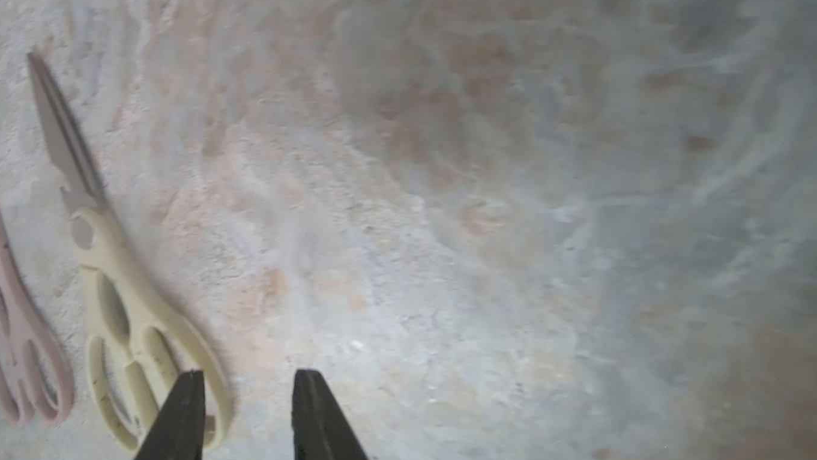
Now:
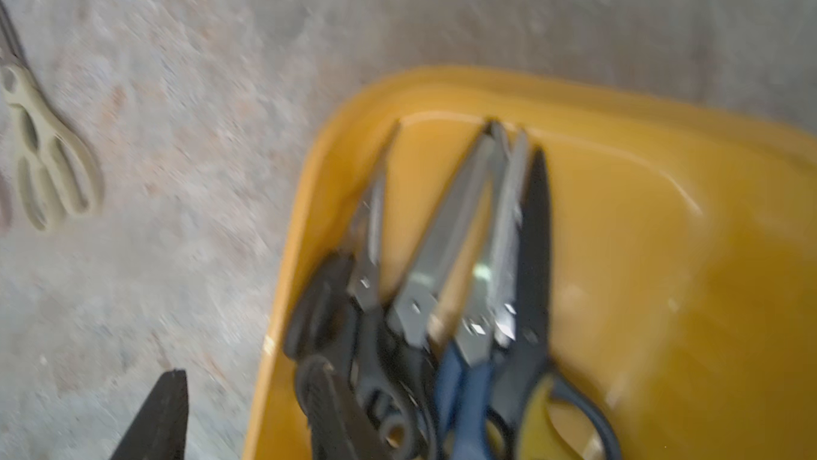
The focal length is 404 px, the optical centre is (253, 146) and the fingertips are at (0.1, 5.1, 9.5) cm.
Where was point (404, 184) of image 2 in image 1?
out of view
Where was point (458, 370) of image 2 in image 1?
out of view
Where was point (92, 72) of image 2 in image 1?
[224, 239]
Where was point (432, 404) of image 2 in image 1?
out of view
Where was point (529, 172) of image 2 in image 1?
out of view
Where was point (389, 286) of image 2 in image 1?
out of view
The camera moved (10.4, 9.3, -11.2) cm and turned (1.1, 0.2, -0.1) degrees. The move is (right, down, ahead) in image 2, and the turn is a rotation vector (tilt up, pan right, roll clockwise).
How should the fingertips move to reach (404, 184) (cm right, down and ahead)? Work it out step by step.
Match in image 1: out of view, so can't triangulate
Depth ~ 20.4 cm
Right of the camera = (x - centre x) * depth / focal length = (404 - 253) * 20.4 / 404 = 7.6 cm
Down from the camera = (y - centre y) * depth / focal length = (184 - 146) * 20.4 / 404 = 1.9 cm
From the fingertips = (right, down, depth) - fingertips = (7.6, 1.9, 20.4) - (0.1, 5.1, 9.5) = (7.5, -3.2, 10.9) cm
Between the fingers? no
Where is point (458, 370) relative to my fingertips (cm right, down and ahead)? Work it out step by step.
Match in image 1: out of view, so can't triangulate
Depth ~ 18.9 cm
Right of the camera ~ 9.6 cm
Down from the camera ~ 9.8 cm
From the fingertips = (right, down, depth) - fingertips = (9.6, 9.8, 18.9) - (0.1, 5.1, 9.5) = (9.5, 4.7, 9.4) cm
Between the fingers? no
